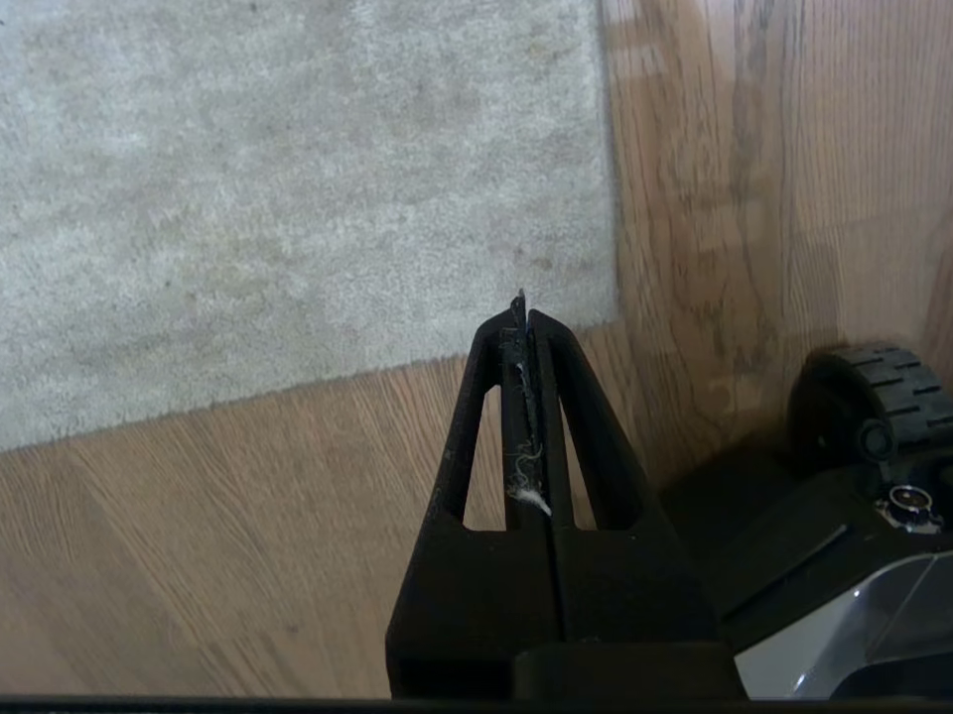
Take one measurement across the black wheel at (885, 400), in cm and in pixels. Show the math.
True size ≈ 12.7 cm
Edge pixels: (788, 417), (944, 391)
Size in pixels = √((944 - 788)² + (417 - 391)²) = 158 px
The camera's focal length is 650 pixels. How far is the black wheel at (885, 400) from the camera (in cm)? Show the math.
Distance = focal length · true size / size in pixels = 650 · 12.7 / 158 = 52.2 cm
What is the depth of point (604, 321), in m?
0.529
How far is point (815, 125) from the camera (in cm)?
47.5
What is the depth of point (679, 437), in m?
0.607
